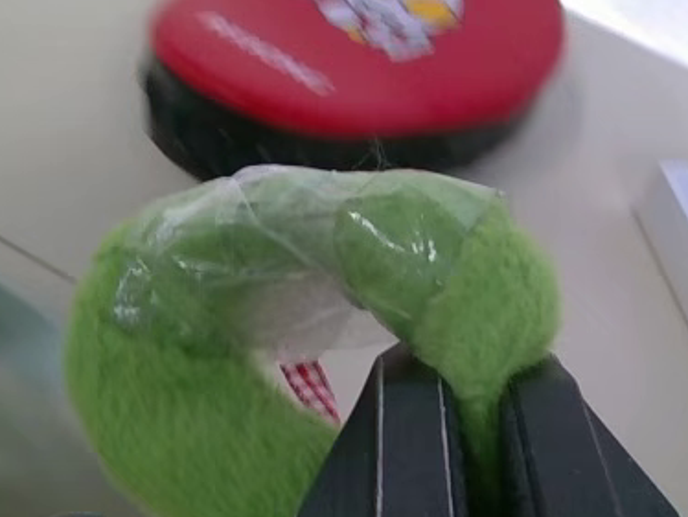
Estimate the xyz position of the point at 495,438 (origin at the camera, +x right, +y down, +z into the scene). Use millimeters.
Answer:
(16, 19, 75)

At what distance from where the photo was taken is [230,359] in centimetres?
9.8

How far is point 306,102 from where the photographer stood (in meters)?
0.33

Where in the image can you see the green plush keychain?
(298,372)

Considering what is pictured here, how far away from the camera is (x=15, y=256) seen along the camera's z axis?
33.4 centimetres

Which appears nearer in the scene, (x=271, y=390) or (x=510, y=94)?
(x=271, y=390)

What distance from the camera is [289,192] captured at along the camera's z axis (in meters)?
0.10

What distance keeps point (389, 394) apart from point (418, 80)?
296 millimetres

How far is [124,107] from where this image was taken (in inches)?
15.98

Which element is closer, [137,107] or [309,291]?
[309,291]

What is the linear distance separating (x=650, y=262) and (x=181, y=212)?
34.3cm

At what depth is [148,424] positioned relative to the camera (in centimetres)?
9.4

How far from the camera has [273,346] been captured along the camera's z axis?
10.0 cm

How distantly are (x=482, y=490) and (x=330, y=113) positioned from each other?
0.873 feet

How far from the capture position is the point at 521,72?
1.238ft

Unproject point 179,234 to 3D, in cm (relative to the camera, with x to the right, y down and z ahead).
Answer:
(-2.2, -0.3, 10.0)

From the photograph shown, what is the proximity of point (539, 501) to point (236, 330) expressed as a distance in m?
0.05

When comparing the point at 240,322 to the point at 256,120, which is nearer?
the point at 240,322
